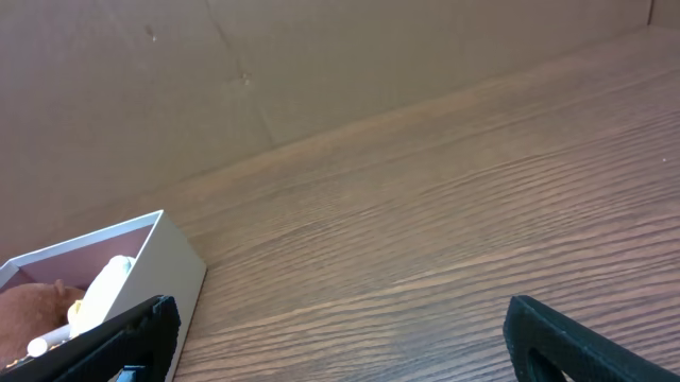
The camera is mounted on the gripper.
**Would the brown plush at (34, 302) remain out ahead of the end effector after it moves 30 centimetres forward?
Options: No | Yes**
No

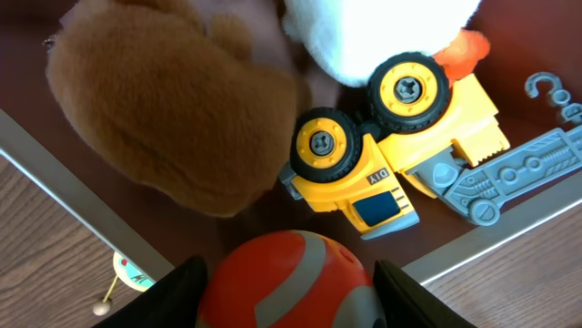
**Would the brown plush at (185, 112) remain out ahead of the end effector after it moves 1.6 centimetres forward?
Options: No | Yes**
Yes

